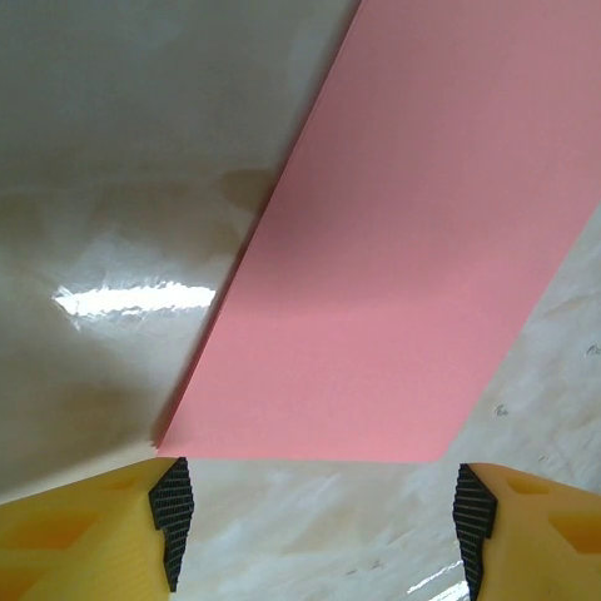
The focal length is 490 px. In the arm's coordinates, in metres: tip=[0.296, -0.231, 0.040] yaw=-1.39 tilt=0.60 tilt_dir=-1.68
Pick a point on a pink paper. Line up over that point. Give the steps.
Pink paper: at (473, 125)
Going straight down, the gripper lands at: (260, 399)
Error right in the picture ≈ 0.051 m
Error up in the picture ≈ 0.054 m
Picture right, in the arm's axes = (cos(yaw), sin(yaw)) = (cos(-1.39), sin(-1.39)) = (0.180, -0.984)
Picture up, in the arm's axes = (-sin(yaw), cos(yaw)) = (0.984, 0.180)
Move = error right × picture right + error up × picture up = 0.051 × (0.180, -0.984) + 0.054 × (0.984, 0.180) = (0.062, -0.040) m
Target = tip + move = (0.296, -0.231) + (0.062, -0.040) = (0.358, -0.271) m
Length of the move = √(0.062² + (-0.040)²) = 0.074 m
Lined up to begin with (within 0.02 m)? 0.074 ≥ 0.02, so no
